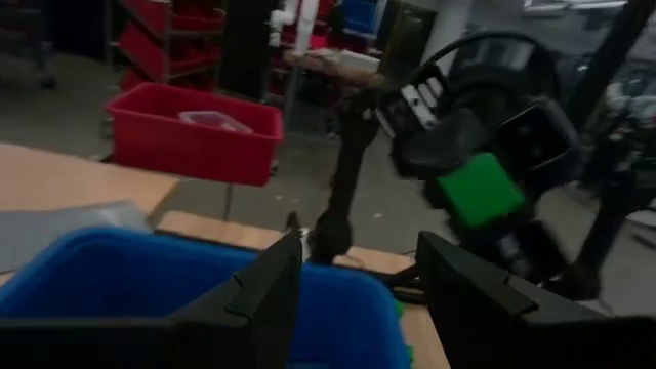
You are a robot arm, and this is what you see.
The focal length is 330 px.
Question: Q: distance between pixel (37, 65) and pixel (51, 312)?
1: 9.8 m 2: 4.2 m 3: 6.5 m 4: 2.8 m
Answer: 2

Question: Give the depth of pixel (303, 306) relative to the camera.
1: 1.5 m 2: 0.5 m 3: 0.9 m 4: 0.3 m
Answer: 2

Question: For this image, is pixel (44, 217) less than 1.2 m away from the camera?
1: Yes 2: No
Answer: 1

